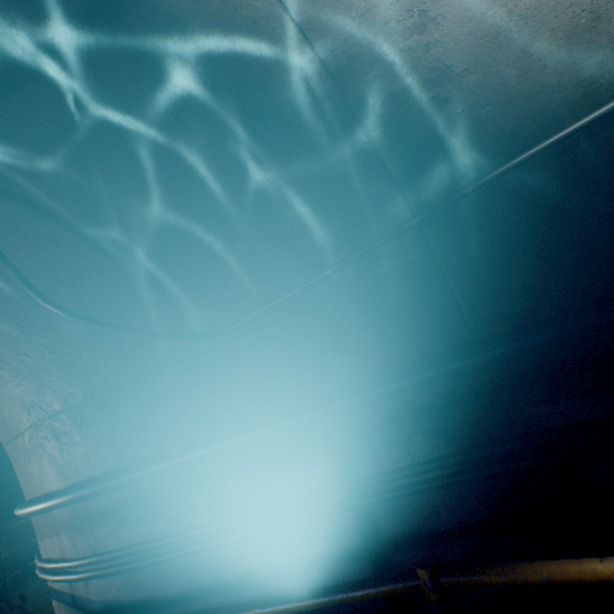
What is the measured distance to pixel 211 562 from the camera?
8.44 feet

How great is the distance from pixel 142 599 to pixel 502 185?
11.4 feet

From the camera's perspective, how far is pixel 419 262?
2261 millimetres

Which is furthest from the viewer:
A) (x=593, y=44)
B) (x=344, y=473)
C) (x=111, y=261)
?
(x=111, y=261)

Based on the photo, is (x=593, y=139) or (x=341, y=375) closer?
(x=593, y=139)

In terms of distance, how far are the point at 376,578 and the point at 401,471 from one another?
1.31m

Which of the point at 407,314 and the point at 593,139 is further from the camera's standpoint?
the point at 407,314

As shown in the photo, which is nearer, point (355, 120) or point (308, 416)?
point (355, 120)

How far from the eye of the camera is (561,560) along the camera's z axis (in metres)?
0.82

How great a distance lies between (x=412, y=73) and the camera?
193 cm

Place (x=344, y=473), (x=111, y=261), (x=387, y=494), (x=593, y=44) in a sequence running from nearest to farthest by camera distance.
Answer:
(x=593, y=44) < (x=387, y=494) < (x=344, y=473) < (x=111, y=261)

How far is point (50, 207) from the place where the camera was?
2380mm

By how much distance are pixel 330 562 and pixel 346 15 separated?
294 cm

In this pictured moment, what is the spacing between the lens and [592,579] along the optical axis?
0.78 m

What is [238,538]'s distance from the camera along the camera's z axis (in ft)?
8.10

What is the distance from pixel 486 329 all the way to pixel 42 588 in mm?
9950

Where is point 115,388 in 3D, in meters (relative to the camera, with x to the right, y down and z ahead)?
(-1.36, 0.59, 2.78)

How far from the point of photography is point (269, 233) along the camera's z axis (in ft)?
7.85

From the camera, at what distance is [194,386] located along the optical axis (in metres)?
2.69

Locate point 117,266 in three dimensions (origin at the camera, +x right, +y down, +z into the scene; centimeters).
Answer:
(-123, -26, 257)

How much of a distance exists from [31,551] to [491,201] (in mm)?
15105

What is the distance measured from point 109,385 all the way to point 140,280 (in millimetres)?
814

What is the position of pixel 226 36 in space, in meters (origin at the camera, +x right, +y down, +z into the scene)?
(-0.38, -1.27, 1.91)
